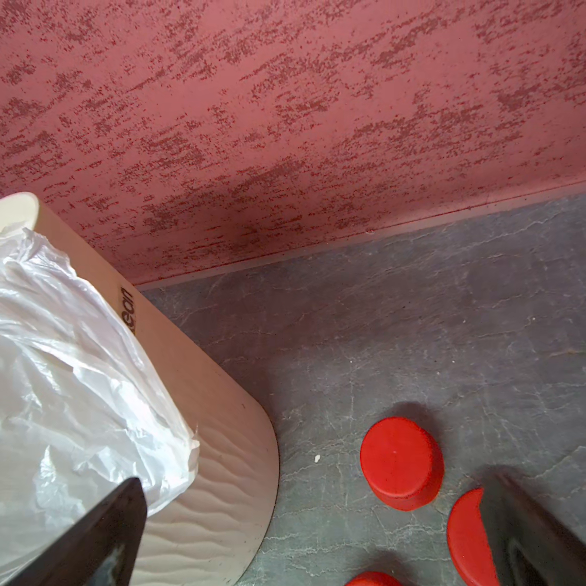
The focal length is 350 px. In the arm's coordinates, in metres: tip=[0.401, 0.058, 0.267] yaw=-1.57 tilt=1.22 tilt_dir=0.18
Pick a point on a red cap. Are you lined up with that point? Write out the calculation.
Red cap: at (400, 449)
Spot straight below the gripper: (454, 583)
Offset right in the image ≈ -0.018 m
Offset up in the image ≈ 0.085 m
Image right, in the arm's axes = (cos(yaw), sin(yaw)) = (cos(-1.57), sin(-1.57)) = (0.001, -1.000)
Image up, in the arm's axes = (-sin(yaw), cos(yaw)) = (1.000, 0.001)
Move = offset right × image right + offset up × image up = -0.018 × (0.001, -1.000) + 0.085 × (1.000, 0.001) = (0.085, 0.018) m
Target = tip + move = (0.401, 0.058) + (0.085, 0.018) = (0.486, 0.076) m
Length of the move = √(0.085² + 0.018²) = 0.087 m
Lined up (within 0.02 m)? 0.087 ≥ 0.02, so no
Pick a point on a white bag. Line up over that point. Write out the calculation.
White bag: at (43, 413)
Spot straight below the gripper: (454, 583)
Offset right in the image ≈ -0.119 m
Offset up in the image ≈ 0.039 m
Image right, in the arm's axes = (cos(yaw), sin(yaw)) = (cos(-1.57), sin(-1.57)) = (0.001, -1.000)
Image up, in the arm's axes = (-sin(yaw), cos(yaw)) = (1.000, 0.001)
Move = offset right × image right + offset up × image up = -0.119 × (0.001, -1.000) + 0.039 × (1.000, 0.001) = (0.039, 0.119) m
Target = tip + move = (0.401, 0.058) + (0.039, 0.119) = (0.440, 0.177) m
Length of the move = √(0.039² + 0.119²) = 0.125 m
Lined up before moving (within 0.02 m)? 0.125 ≥ 0.02, so no
